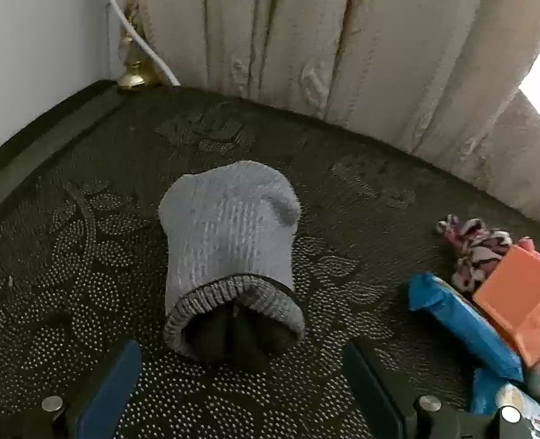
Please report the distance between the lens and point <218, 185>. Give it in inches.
~5.9 inches.

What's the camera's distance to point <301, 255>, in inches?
~7.8 inches.

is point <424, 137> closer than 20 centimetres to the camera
No.

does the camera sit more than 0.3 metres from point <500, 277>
No.

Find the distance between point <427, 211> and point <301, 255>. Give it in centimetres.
~15.6 centimetres.

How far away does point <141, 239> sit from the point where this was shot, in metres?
~0.178 metres.

